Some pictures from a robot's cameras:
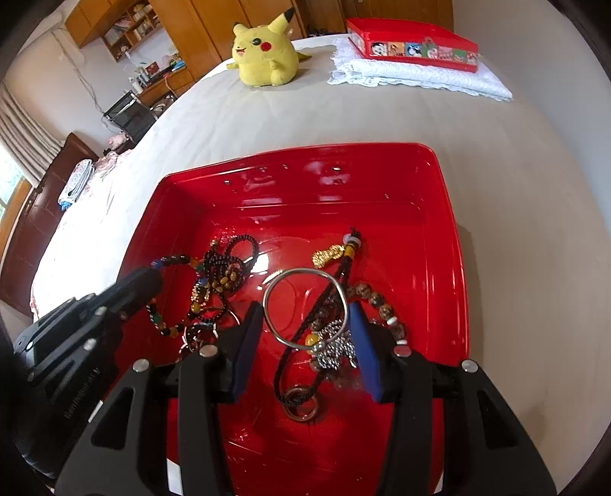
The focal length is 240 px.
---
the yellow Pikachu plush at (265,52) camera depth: 30 centimetres
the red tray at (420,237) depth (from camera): 18 centimetres
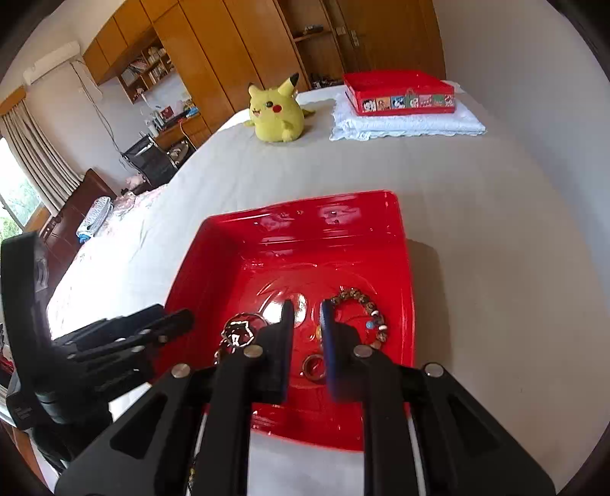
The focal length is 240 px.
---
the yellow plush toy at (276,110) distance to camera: 44 centimetres
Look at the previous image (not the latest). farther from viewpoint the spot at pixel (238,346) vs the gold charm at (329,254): the gold charm at (329,254)
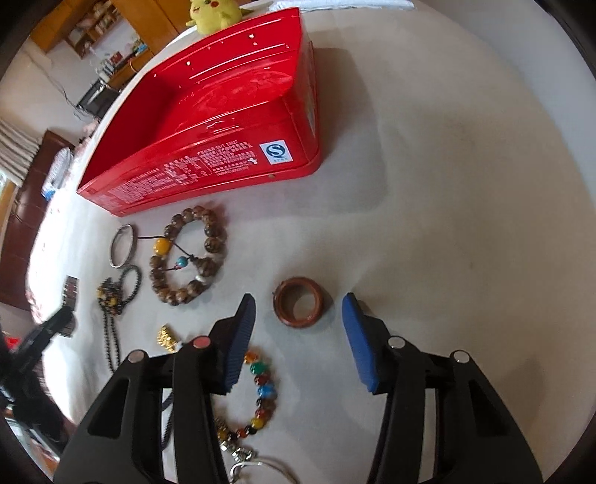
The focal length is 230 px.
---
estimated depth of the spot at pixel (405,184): 13 centimetres
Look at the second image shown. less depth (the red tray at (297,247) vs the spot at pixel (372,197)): the spot at pixel (372,197)
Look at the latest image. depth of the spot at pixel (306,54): 13 centimetres
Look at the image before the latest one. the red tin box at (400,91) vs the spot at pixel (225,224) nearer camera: the spot at pixel (225,224)
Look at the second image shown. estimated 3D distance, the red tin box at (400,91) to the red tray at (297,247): 41 centimetres
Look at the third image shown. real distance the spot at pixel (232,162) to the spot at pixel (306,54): 11 centimetres
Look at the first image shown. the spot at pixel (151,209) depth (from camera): 19 centimetres
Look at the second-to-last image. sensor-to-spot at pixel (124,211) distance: 164 centimetres
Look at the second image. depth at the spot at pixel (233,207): 42 centimetres
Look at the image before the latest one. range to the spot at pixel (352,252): 27 centimetres
